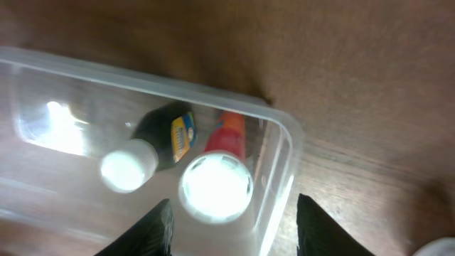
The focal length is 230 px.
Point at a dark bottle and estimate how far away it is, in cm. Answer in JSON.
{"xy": [151, 153], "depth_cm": 15.6}
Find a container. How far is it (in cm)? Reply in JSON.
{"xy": [60, 206], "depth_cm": 31.3}
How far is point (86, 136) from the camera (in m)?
0.276
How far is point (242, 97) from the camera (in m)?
0.238
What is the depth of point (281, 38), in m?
0.220
